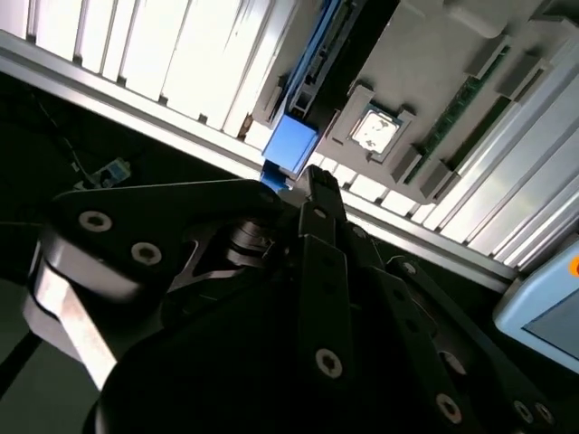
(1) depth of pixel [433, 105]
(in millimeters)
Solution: approx. 321 mm
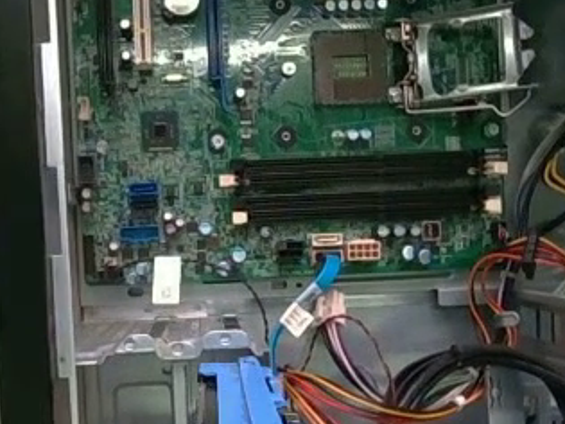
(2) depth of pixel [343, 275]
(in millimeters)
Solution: approx. 413 mm
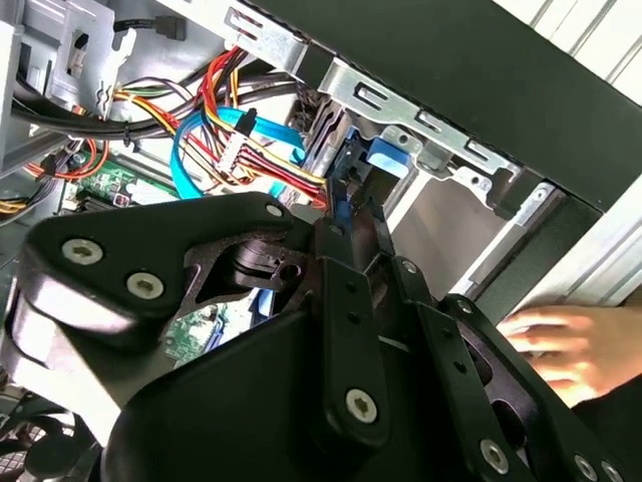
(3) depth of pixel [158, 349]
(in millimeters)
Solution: approx. 73 mm
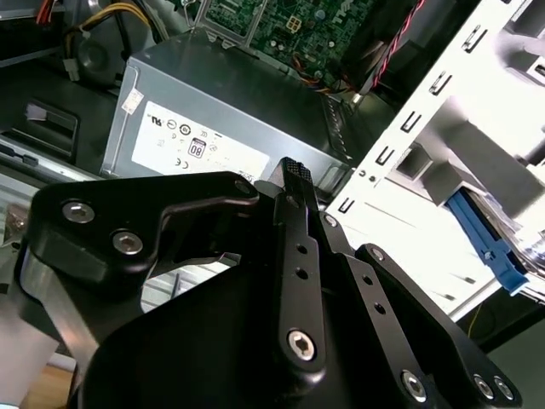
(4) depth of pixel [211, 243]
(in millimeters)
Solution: approx. 107 mm
